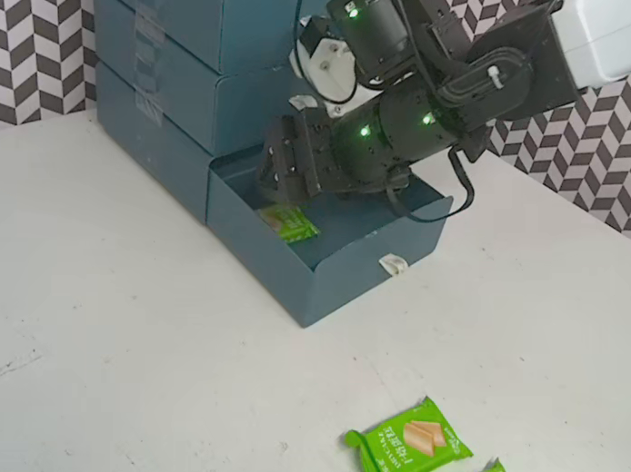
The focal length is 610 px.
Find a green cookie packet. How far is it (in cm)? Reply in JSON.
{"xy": [406, 445], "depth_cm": 43.4}
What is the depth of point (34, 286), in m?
0.482
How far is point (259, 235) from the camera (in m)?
0.530
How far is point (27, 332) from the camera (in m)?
0.446
